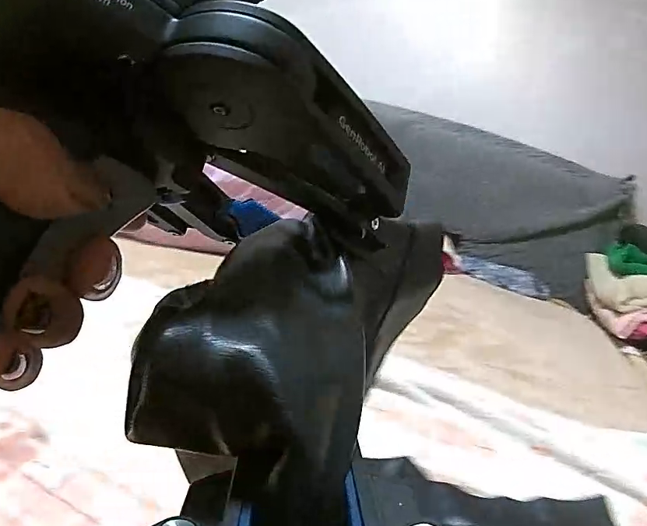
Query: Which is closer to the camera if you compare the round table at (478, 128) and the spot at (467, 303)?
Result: no round table in this image
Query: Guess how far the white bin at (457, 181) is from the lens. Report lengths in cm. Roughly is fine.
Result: no white bin visible
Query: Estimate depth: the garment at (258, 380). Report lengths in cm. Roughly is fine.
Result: 9 centimeters
